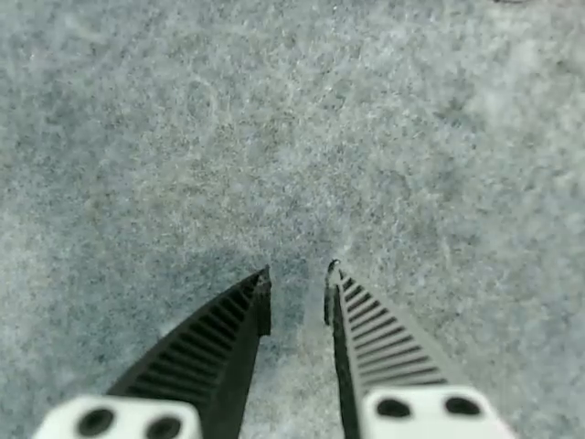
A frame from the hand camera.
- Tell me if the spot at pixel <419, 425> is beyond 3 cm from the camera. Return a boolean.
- True
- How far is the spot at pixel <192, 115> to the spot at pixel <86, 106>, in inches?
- Approximately 1.7 in
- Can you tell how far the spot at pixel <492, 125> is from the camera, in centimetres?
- Approximately 12.3 cm
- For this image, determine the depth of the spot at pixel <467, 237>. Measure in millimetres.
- Approximately 126 mm
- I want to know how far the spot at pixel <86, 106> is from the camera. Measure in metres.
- Approximately 0.151 m
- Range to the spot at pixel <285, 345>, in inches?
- Approximately 5.5 in
